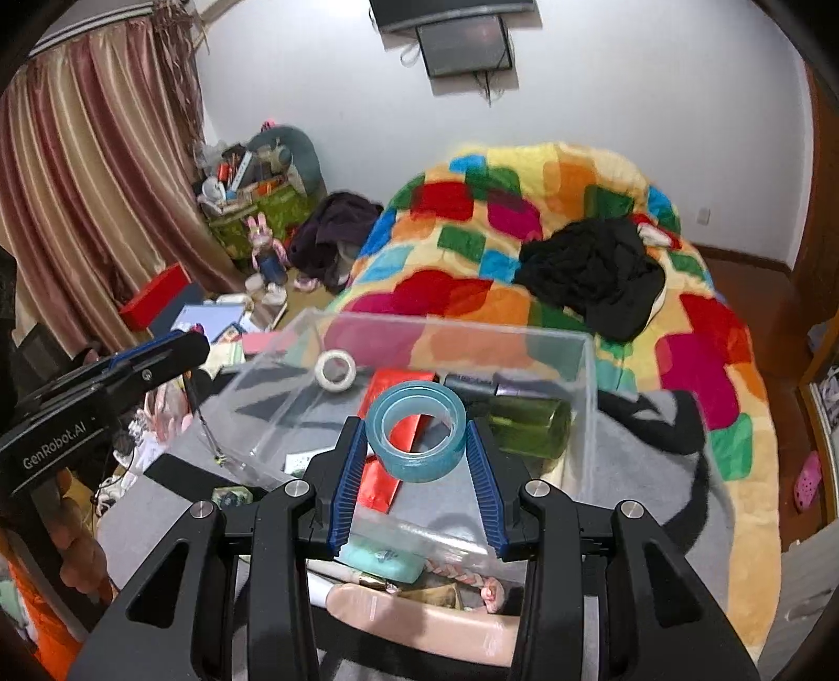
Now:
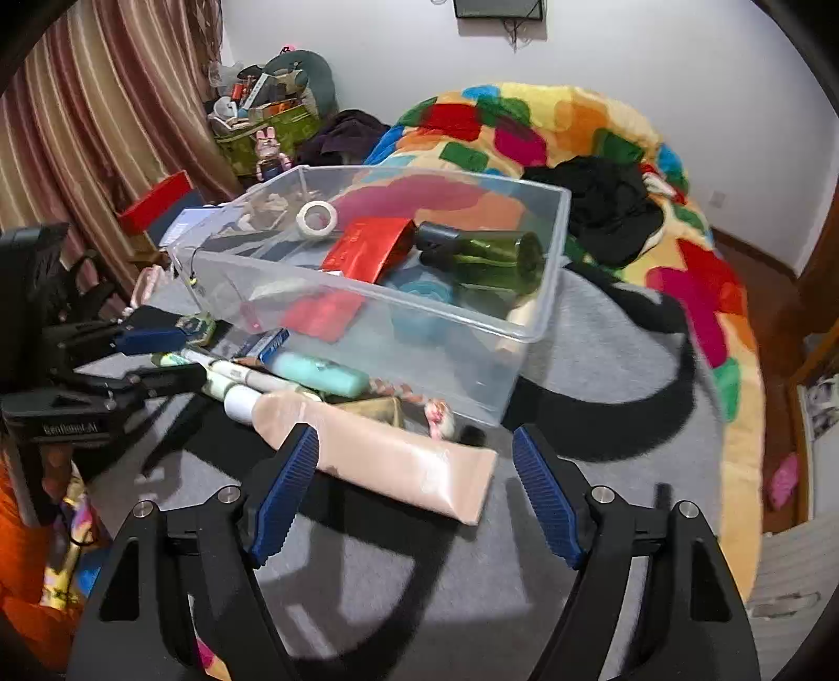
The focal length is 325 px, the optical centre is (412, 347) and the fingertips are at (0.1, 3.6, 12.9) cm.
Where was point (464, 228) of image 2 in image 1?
[488, 375]
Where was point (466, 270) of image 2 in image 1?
[498, 432]
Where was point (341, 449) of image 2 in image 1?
[415, 629]
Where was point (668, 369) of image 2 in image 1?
[684, 490]
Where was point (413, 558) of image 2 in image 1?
out of view
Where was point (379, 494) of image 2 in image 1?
[450, 658]
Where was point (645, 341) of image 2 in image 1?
[662, 469]
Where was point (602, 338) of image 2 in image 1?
[626, 476]
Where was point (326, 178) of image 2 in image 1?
[337, 323]
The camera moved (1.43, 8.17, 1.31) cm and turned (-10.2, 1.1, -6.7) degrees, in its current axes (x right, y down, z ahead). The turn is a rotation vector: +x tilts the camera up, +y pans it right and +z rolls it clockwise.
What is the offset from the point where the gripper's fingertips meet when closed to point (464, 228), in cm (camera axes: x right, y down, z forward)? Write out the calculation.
Match in image 1: (488, 375)
Lens distortion: too large to triangulate
Depth by eye: about 25.3 cm
Right of the camera: about 4.3 cm
Down from the camera: about -9.9 cm
Offset = (right, down, depth) - fingertips = (4.3, -9.9, 25.3) - (0.1, 3.6, 12.9) = (4.2, -13.5, 12.4) cm
Between the fingers? no
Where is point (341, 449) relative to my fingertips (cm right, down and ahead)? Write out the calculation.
Match in image 1: (415, 629)
Lens distortion: too large to triangulate
Depth by eye: about 13.7 cm
Right of the camera: about -3.1 cm
Down from the camera: about 4.5 cm
Offset = (right, down, depth) - fingertips = (-3.1, 4.5, 13.7) - (0.1, 3.6, 12.9) = (-3.2, 0.9, 0.8) cm
Between the fingers? maybe
